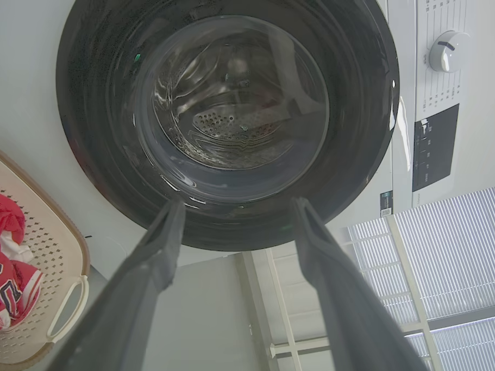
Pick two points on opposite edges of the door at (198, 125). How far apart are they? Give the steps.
Real size ≈ 49.4 cm
Edges: (62, 125), (393, 125)
Apparent size = 393 - 62 = 331 px
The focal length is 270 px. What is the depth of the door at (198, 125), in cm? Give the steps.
Depth = focal length · real size / apparent size = 270 · 49.4 / 331 = 40.3 cm
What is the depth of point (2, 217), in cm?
41.0
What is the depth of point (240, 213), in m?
0.510
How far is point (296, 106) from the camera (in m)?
0.441
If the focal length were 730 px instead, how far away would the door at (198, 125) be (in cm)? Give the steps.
Depth = focal length · real size / apparent size = 730 · 49.4 / 331 = 108.9 cm
